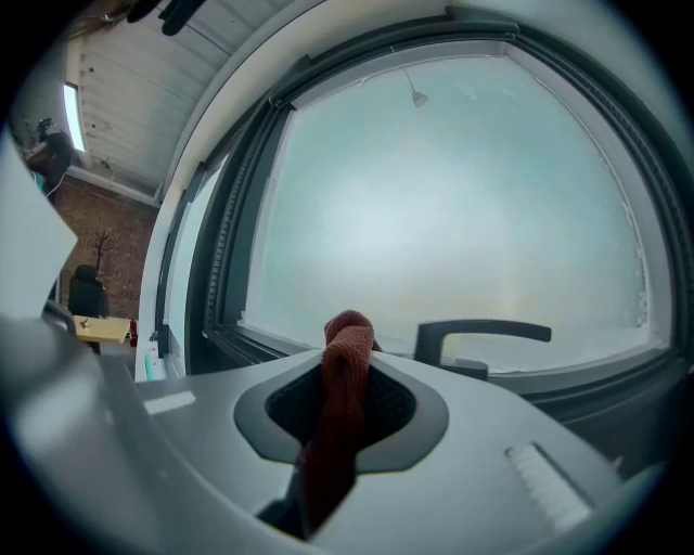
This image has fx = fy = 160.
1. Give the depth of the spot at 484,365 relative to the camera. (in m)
0.115 m
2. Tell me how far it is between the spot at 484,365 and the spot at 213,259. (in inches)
19.0 in
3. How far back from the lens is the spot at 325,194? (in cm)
28.7 cm
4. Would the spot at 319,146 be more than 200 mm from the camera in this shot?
Yes
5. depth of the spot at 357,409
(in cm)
7.5 cm
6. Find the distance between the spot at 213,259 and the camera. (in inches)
12.0 in
